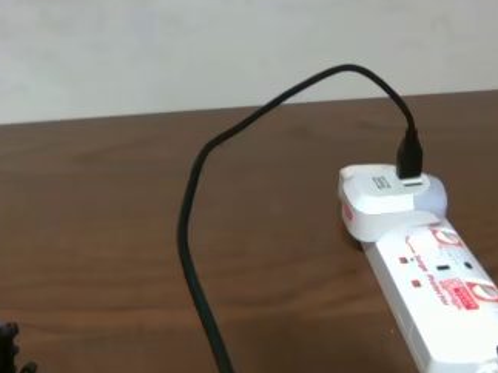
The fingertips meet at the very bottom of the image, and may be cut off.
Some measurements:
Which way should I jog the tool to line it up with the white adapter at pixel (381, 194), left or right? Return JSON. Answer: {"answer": "right"}
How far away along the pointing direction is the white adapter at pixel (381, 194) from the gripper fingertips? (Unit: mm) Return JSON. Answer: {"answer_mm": 241}
